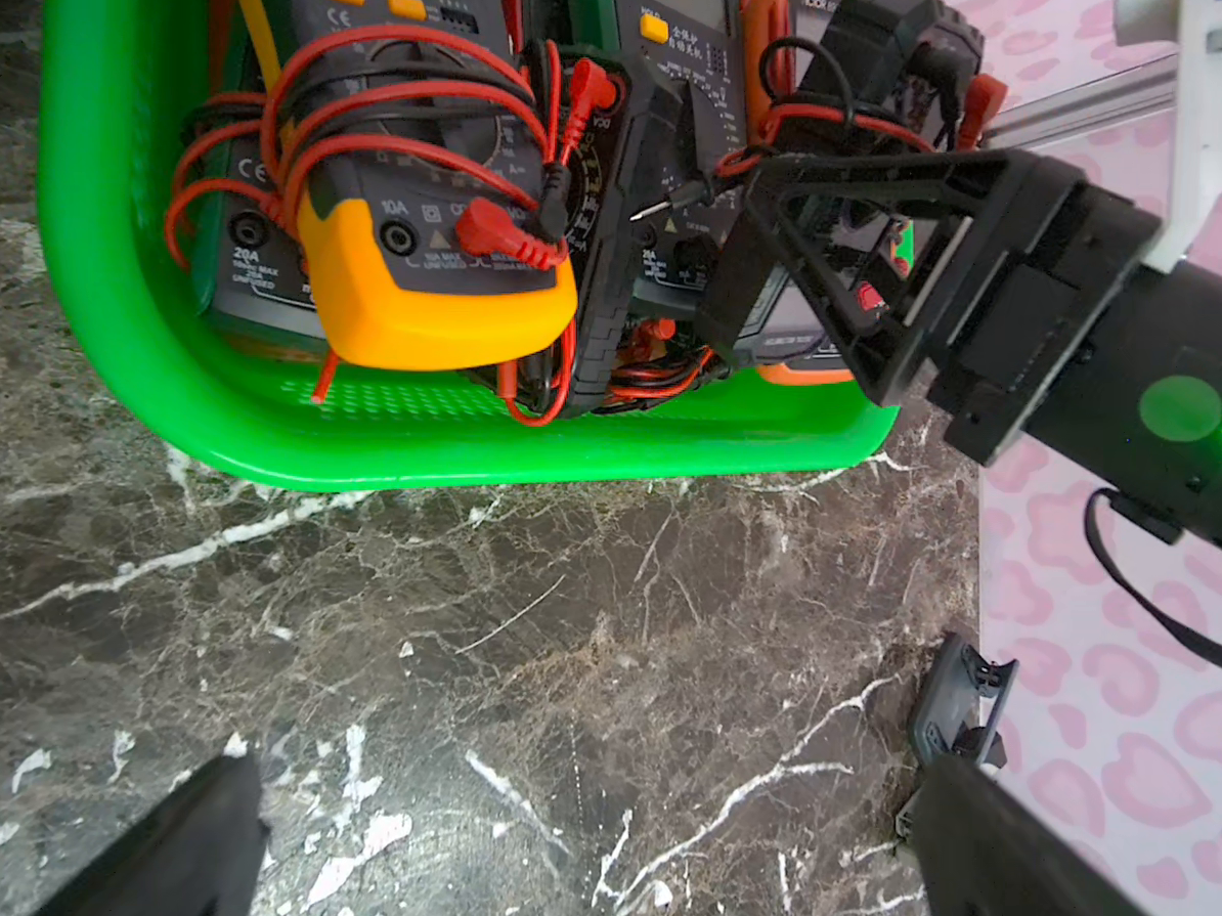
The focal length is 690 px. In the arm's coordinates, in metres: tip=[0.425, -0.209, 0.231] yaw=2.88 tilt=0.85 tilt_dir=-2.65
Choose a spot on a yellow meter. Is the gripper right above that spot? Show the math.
Yellow meter: at (394, 112)
Spot straight below the gripper: (224, 583)
Gap right in the image ≈ 0.000 m
Gap up in the image ≈ 0.118 m
Image right, in the arm's axes = (cos(yaw), sin(yaw)) = (cos(2.88), sin(2.88)) = (-0.966, 0.259)
Image up, in the arm's axes = (-sin(yaw), cos(yaw)) = (-0.259, -0.966)
Move = gap right × image right + gap up × image up = 0.000 × (-0.966, 0.259) + 0.118 × (-0.259, -0.966) = (-0.031, -0.114) m
Target = tip + move = (0.425, -0.209) + (-0.031, -0.114) = (0.394, -0.323) m
Distance to move = √((-0.031)² + (-0.114)²) = 0.118 m
Lined up (within 0.02 m)? 0.118 ≥ 0.02, so no
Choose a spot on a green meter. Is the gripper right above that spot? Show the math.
Green meter: at (665, 4)
Spot straight below the gripper: (224, 583)
Gap right in the image ≈ 0.137 m
Gap up in the image ≈ 0.219 m
Image right, in the arm's axes = (cos(yaw), sin(yaw)) = (cos(2.88), sin(2.88)) = (-0.966, 0.259)
Image up, in the arm's axes = (-sin(yaw), cos(yaw)) = (-0.259, -0.966)
Move = gap right × image right + gap up × image up = 0.137 × (-0.966, 0.259) + 0.219 × (-0.259, -0.966) = (-0.189, -0.176) m
Target = tip + move = (0.425, -0.209) + (-0.189, -0.176) = (0.236, -0.385) m
Distance to move = √((-0.189)² + (-0.176)²) = 0.258 m
Lined up (within 0.02 m)? 0.258 ≥ 0.02, so no
